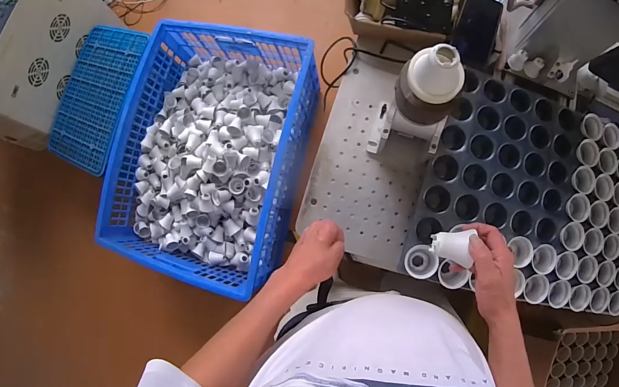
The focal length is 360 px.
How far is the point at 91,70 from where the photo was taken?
1232mm

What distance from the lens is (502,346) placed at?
37.5 centimetres

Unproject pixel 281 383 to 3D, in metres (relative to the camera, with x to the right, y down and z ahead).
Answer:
(-0.032, 0.165, 0.279)

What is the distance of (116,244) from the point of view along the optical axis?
1.12 meters

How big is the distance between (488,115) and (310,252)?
399 millimetres

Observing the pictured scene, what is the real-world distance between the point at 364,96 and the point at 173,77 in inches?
41.70

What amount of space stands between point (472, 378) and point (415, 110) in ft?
1.01

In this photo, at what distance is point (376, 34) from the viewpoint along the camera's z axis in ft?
2.05

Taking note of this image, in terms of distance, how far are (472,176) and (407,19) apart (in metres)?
0.30

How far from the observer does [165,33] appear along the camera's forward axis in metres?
1.16

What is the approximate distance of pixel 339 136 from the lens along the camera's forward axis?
2.074ft

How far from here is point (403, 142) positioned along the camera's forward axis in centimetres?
61.5

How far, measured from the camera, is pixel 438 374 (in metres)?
0.28

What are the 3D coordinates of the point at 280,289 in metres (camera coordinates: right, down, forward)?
(-0.039, 0.120, 0.437)

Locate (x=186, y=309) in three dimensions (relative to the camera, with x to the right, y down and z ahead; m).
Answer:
(-0.457, 0.415, 1.185)

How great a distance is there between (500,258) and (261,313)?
0.31m

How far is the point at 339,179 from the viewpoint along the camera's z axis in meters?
0.63
